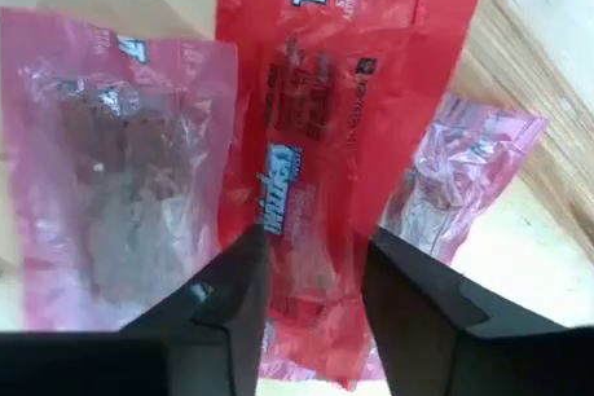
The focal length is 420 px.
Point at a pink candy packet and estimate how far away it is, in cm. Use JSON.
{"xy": [119, 101], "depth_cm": 9.8}
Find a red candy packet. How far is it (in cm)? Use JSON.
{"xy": [346, 29], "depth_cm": 8.4}
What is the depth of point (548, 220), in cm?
13.4
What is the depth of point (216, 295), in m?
0.067
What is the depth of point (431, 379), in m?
0.069
